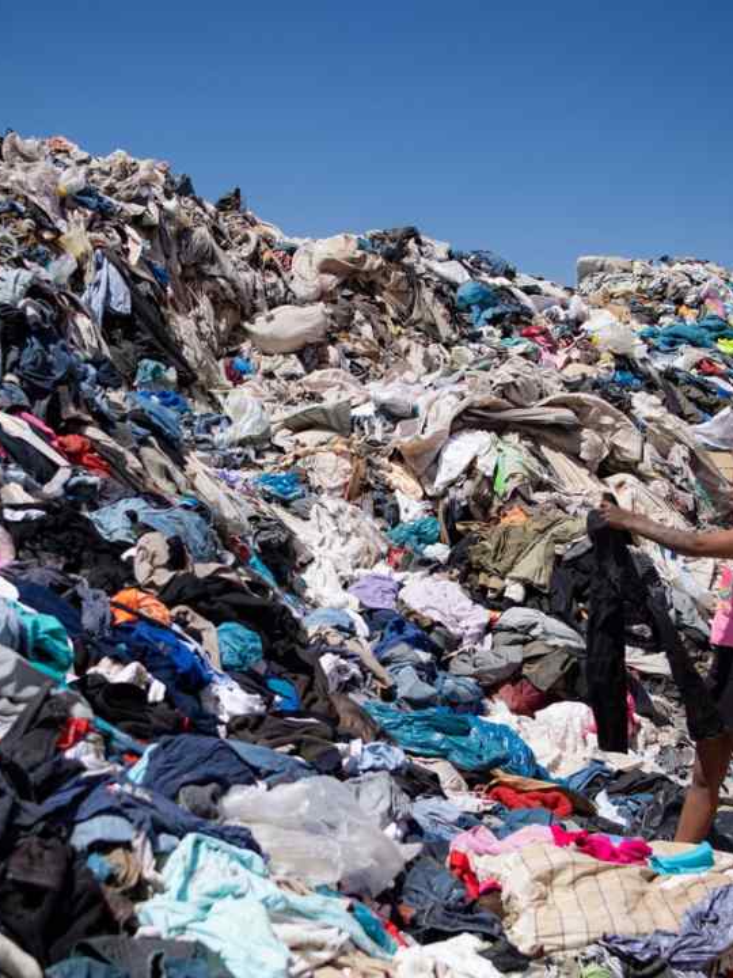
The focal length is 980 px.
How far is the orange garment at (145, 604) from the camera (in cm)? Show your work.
Endpoints: (110, 610), (171, 611)
Actual size: about 30.1 cm
Size in the image = sqrt((171 - 110)^2 + (611 - 610)^2) = 61 px
Depth = focal length * actual size / size in the image = 980 * 30.1 / 61 = 483.6 cm
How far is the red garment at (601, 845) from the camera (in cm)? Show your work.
Endpoints: (552, 838), (651, 855)
Actual size: about 38.7 cm
Size in the image = sqrt((651 - 552)^2 + (855 - 838)^2) = 100 px
Depth = focal length * actual size / size in the image = 980 * 38.7 / 100 = 379.3 cm
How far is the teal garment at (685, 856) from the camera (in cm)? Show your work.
Endpoints: (648, 861), (715, 858)
Actual size: about 24.3 cm
Size in the image = sqrt((715 - 648)^2 + (861 - 858)^2) = 67 px
Depth = focal length * actual size / size in the image = 980 * 24.3 / 67 = 355.4 cm
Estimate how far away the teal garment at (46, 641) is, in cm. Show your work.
Endpoints: (19, 605), (64, 677)
Actual size: about 35.4 cm
Size in the image = sqrt((64 - 19)^2 + (677 - 605)^2) = 85 px
Depth = focal length * actual size / size in the image = 980 * 35.4 / 85 = 408.1 cm
